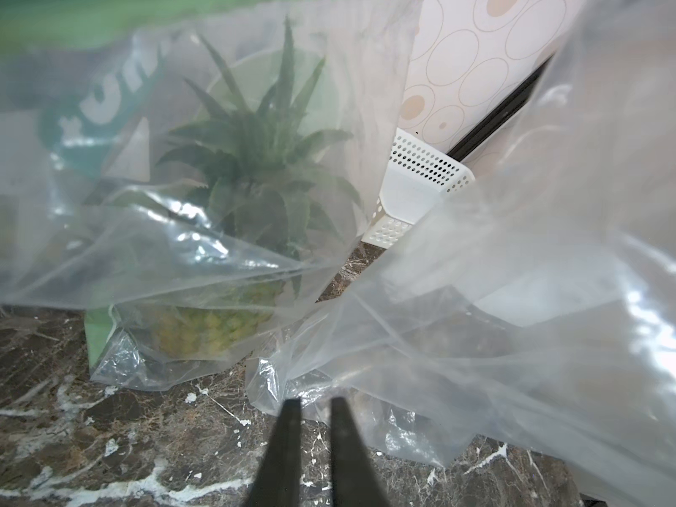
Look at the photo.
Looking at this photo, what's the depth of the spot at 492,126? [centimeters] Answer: About 75.0 cm.
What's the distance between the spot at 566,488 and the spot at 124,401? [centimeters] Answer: Around 65.0 cm.
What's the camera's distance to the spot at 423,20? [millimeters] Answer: Close to 541 mm.
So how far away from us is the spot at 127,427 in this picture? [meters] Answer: It's roughly 0.217 m from the lens.
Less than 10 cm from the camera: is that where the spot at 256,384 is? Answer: nope
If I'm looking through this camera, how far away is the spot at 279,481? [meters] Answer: 0.061 m, roughly.
